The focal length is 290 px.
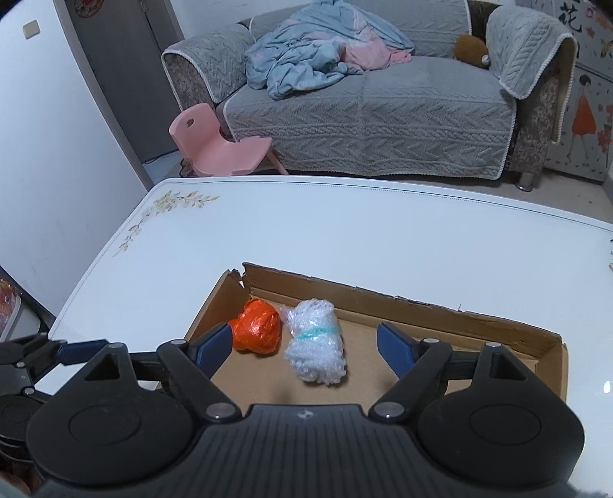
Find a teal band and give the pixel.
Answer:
(318, 332)

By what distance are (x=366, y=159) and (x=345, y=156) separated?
0.272 feet

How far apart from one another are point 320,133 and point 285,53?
1.335ft

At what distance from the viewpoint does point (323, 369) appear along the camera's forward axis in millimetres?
213

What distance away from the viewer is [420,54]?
100.3 cm

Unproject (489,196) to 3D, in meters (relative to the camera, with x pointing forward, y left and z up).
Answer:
(0.322, -0.253, 0.091)

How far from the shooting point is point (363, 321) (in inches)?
10.11

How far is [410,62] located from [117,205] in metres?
1.536

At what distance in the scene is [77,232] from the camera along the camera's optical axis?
3.262ft

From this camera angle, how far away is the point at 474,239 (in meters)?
0.289

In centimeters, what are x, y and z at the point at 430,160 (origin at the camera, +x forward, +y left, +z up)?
(93.4, -46.7, 38.2)

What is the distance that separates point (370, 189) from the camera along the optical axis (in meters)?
0.379

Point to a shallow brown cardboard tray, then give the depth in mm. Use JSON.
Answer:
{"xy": [422, 307], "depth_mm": 215}

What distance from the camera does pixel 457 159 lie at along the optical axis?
886 millimetres

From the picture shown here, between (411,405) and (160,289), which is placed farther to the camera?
(160,289)

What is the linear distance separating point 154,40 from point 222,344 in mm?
2086

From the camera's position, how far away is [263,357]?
26.4cm

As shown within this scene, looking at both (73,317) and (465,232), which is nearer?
(465,232)

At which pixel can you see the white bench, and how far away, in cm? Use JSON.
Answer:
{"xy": [345, 238], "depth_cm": 33.5}

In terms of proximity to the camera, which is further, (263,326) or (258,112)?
(258,112)
